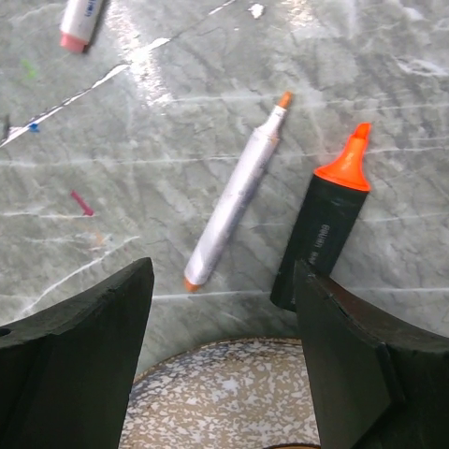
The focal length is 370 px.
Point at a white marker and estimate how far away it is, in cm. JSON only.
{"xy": [79, 22], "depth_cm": 16.4}
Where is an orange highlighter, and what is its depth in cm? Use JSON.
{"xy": [338, 187], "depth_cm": 16.4}
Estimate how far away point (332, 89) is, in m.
0.17
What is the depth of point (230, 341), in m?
0.19
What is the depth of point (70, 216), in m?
0.20
